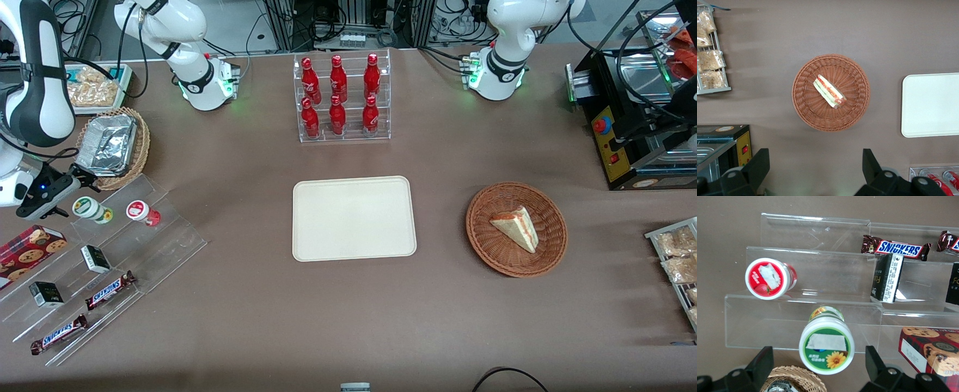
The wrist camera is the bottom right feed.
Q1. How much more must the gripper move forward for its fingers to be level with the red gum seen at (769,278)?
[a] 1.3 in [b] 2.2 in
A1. b

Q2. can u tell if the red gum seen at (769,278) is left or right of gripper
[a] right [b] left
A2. b

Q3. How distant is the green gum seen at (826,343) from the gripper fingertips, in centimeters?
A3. 1.0 cm

